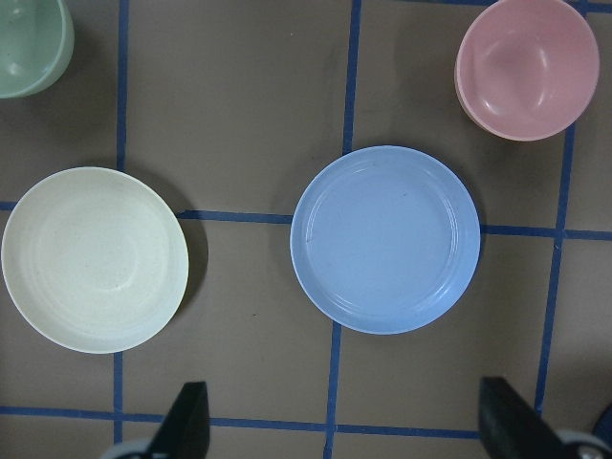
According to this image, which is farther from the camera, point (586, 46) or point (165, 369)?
point (165, 369)

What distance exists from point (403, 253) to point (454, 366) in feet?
0.479

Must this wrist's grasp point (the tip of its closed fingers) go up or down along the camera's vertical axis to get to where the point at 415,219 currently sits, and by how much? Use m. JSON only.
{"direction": "up", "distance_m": 0.068}

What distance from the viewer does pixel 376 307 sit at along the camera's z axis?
19.49 inches

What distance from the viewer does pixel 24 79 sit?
1.537ft

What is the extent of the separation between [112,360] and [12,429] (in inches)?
5.91

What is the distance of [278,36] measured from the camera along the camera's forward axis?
472mm

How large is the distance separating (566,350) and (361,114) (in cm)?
35.7

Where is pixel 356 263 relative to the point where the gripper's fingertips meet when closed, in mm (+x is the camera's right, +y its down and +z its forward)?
(39, -19, 332)

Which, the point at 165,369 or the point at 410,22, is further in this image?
the point at 165,369

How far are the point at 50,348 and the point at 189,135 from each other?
29.4cm

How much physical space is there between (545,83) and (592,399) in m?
0.364

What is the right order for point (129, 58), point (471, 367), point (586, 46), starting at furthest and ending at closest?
1. point (471, 367)
2. point (129, 58)
3. point (586, 46)

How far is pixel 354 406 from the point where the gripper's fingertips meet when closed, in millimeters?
385

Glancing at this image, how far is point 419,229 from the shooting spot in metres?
0.489

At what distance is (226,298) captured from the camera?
19.68 inches

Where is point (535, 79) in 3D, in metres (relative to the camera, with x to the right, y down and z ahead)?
(0.237, -0.155, 0.465)

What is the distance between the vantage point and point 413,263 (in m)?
0.492

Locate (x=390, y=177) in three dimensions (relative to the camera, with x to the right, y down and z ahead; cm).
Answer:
(8.6, -5.3, 48.1)

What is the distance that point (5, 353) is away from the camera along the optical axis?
1.664 ft

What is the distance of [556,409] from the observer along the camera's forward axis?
51.2cm

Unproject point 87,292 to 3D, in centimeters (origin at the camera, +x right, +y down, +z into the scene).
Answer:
(-25.1, 7.3, 49.3)

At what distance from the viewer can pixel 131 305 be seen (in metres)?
0.494

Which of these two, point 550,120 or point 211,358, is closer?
point 550,120

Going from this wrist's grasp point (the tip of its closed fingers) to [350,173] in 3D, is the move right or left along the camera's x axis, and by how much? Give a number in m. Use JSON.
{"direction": "right", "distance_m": 0.031}

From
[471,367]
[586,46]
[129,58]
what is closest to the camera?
[586,46]

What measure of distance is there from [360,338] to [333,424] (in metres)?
0.108
